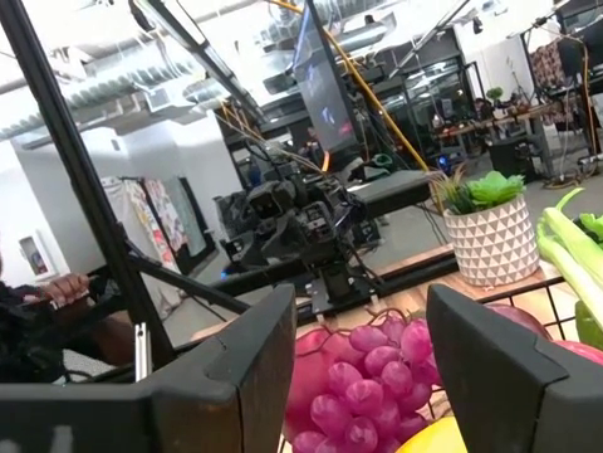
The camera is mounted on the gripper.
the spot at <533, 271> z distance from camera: 61.9 centimeters
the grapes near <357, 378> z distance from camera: 25.8 centimeters
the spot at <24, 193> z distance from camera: 485.7 centimeters
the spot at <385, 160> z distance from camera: 149.0 centimeters
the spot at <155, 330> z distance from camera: 77.0 centimeters
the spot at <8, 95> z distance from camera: 422.0 centimeters
